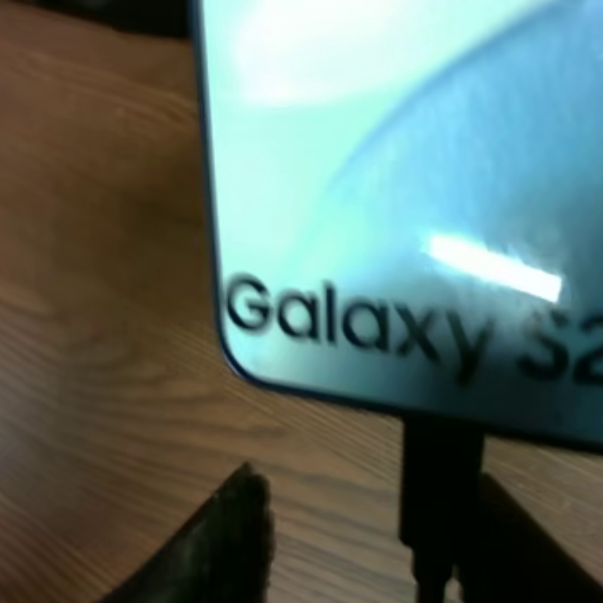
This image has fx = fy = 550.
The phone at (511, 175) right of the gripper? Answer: yes
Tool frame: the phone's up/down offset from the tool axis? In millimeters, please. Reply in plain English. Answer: The up/down offset of the phone from the tool axis, in the end effector's frame, is 58 mm up.
